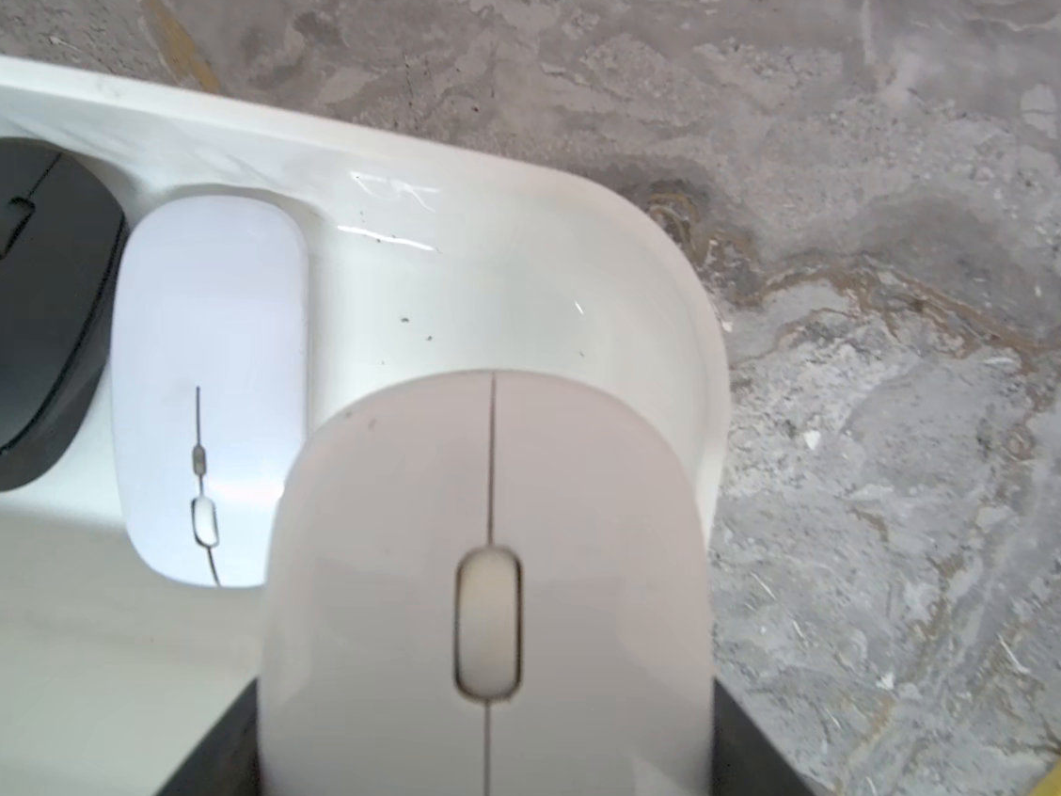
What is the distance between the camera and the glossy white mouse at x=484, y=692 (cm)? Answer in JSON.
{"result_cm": 7.2}
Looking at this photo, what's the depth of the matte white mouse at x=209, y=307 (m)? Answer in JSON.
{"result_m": 0.183}
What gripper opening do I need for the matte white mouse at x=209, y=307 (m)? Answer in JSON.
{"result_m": 0.057}
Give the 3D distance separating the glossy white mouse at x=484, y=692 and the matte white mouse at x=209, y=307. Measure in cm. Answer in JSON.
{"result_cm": 14.6}
